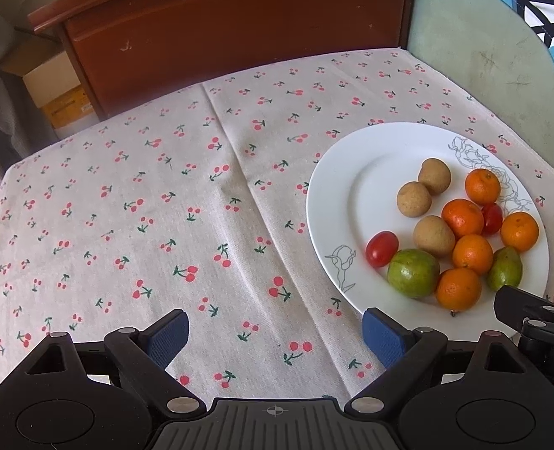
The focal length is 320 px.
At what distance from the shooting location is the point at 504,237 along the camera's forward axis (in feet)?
0.614

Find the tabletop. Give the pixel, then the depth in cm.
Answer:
[116, 216], 24.2 cm

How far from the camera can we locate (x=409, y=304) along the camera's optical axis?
17.7 cm

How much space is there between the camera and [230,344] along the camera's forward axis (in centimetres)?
18.1

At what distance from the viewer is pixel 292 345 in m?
0.178

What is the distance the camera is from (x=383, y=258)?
18.7cm

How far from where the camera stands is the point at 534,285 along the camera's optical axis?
0.169 meters

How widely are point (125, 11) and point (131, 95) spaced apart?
11.4 cm

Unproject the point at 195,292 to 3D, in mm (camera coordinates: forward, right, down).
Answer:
(202, -54, 45)

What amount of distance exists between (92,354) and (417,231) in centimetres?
19.0

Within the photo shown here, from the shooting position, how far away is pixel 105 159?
0.929 feet

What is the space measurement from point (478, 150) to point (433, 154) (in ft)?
0.161

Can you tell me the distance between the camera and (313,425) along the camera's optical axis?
0.173ft

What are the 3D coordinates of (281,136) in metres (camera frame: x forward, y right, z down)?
(0.276, 0.004, -0.080)

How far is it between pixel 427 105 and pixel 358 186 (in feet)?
0.530

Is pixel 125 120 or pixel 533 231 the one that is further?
pixel 125 120

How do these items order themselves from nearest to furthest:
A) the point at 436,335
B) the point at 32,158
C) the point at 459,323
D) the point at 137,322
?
the point at 436,335
the point at 459,323
the point at 137,322
the point at 32,158

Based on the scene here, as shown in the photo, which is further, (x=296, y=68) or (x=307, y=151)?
(x=296, y=68)
